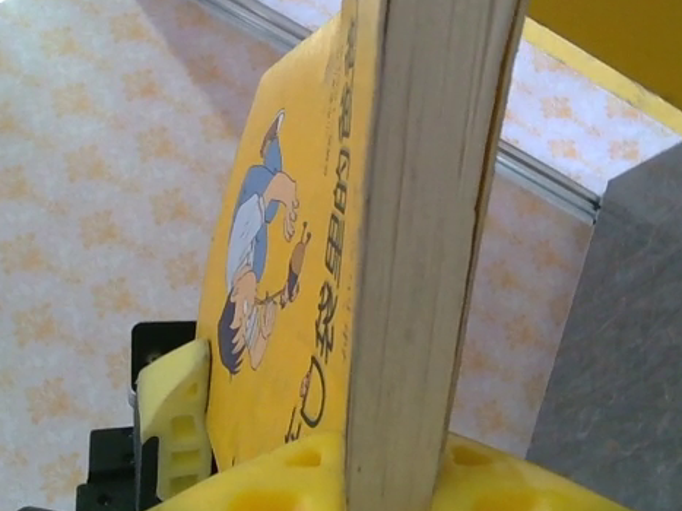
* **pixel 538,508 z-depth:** 69 millimetres
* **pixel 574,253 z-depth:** 941 millimetres
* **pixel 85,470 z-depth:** 719 millimetres
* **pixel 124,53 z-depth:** 854 millimetres
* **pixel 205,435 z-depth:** 221 millimetres
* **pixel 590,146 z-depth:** 844 millimetres
